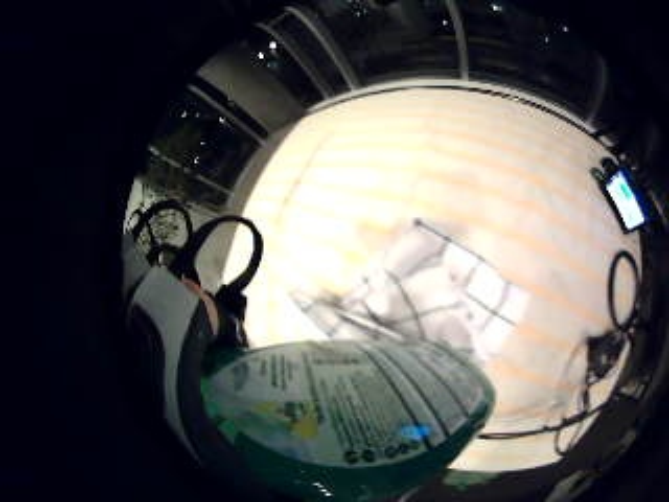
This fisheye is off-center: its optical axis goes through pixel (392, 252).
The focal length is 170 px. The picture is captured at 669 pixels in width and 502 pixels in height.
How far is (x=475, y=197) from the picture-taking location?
9.27 inches

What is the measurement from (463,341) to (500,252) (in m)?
0.131

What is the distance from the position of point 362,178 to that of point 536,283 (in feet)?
1.134

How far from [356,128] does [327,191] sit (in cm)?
21.0

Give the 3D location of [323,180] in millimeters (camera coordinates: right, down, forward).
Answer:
(-159, -166, 351)

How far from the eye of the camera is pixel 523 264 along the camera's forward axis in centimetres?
19.3

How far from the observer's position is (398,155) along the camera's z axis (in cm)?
29.9

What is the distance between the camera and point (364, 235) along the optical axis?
0.274 metres

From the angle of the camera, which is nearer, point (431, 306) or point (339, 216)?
point (431, 306)

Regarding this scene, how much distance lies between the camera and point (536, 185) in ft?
0.669

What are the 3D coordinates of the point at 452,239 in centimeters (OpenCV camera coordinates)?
(8.5, -1.9, 23.3)

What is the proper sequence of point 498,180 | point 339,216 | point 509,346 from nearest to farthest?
point 509,346
point 498,180
point 339,216

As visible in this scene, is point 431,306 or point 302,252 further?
point 302,252

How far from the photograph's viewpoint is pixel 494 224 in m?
0.219

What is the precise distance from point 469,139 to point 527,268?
0.255 m

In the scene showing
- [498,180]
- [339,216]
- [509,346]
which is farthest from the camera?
[339,216]

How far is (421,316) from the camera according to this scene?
0.686 feet

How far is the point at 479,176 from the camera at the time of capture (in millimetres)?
240

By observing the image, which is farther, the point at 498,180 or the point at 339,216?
the point at 339,216

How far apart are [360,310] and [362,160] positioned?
0.973 feet

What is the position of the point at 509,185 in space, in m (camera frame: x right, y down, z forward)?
(0.189, -0.110, 0.221)

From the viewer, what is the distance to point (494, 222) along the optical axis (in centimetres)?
21.9

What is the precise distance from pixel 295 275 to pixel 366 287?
171 millimetres
